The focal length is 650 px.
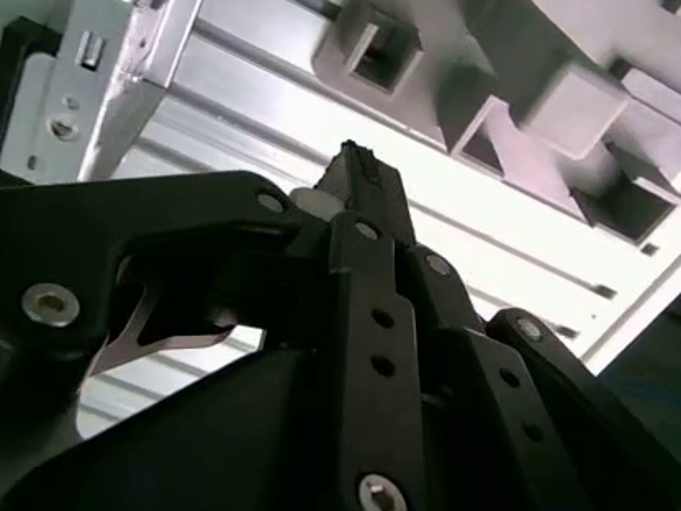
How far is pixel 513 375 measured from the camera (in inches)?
3.92

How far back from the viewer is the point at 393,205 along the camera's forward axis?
14.6 cm

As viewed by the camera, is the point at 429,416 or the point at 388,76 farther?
the point at 388,76

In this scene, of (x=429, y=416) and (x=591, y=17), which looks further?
(x=591, y=17)

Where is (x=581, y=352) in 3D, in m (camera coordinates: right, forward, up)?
(0.170, 0.467, -0.068)

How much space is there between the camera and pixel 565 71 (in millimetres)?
206

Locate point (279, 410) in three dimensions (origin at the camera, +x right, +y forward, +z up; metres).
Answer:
(-0.008, 0.081, -0.019)

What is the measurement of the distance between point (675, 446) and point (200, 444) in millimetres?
1944

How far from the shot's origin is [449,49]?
34.0cm

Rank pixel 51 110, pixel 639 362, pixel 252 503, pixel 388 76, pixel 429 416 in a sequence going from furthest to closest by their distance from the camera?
pixel 639 362
pixel 388 76
pixel 51 110
pixel 429 416
pixel 252 503

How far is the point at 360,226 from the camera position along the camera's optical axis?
0.410ft

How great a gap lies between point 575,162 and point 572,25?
0.08 meters

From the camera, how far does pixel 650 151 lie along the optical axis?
0.37 meters

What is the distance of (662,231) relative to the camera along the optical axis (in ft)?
1.34

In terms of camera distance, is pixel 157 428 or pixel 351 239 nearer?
pixel 157 428

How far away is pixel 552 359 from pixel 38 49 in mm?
160

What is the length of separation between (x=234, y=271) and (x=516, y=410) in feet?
0.17

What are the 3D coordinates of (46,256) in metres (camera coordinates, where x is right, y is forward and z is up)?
(-0.038, 0.081, 0.000)

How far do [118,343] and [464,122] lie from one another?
0.866ft

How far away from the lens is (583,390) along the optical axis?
0.370 ft

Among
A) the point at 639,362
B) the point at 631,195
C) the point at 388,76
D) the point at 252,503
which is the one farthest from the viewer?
the point at 639,362

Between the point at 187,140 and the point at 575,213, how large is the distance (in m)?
0.24

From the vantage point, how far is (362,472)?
69mm
